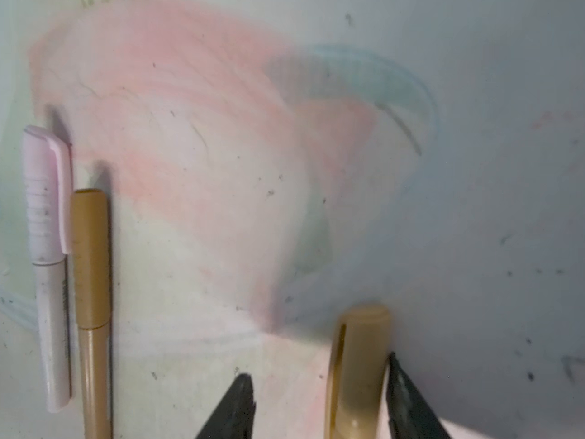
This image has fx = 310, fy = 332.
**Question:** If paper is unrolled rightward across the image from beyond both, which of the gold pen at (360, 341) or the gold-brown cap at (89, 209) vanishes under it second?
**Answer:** The gold pen.

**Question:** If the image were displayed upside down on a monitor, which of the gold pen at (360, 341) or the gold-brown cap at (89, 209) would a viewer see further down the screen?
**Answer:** The gold-brown cap.

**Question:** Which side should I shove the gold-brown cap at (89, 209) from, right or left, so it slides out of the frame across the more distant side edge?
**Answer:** Left.

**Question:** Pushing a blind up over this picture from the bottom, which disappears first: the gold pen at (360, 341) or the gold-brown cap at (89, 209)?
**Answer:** The gold pen.

